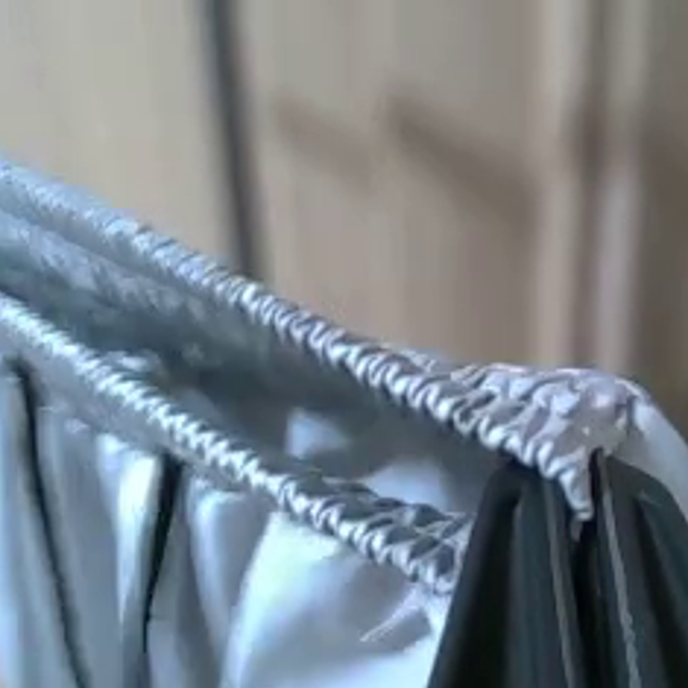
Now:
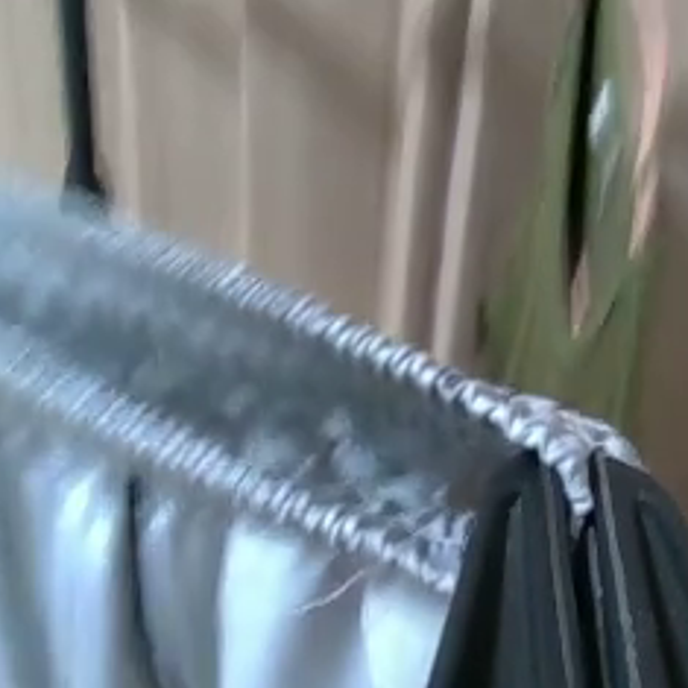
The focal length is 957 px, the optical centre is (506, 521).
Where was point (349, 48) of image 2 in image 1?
[492, 152]
